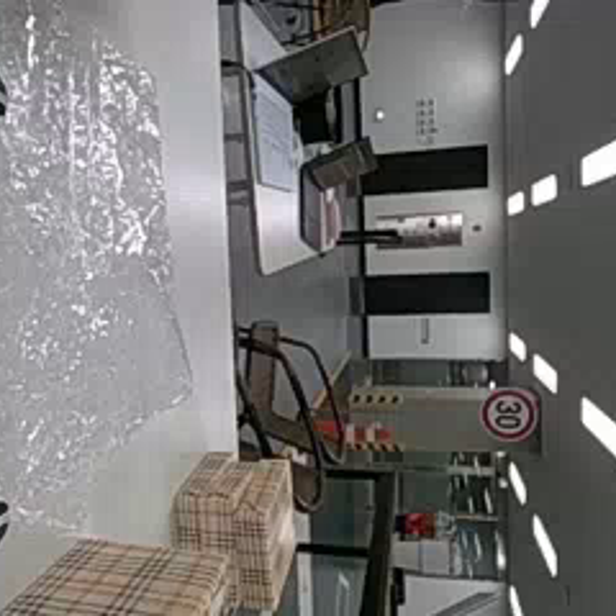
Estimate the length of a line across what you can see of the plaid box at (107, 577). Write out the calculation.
True span ≈ 11.1 cm
Endpoints: (42, 577), (227, 577)
Apparent span = 227 − 42 = 185 px
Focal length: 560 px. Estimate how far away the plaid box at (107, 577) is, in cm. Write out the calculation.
Depth = focal length × true span / apparent span = 560 × 11.1 / 185 = 33.6 cm
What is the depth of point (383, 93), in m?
9.38
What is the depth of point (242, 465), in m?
0.58
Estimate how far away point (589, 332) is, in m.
5.37
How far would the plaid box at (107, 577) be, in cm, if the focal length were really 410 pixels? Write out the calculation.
Depth = focal length × true span / apparent span = 410 × 11.1 / 185 = 24.6 cm
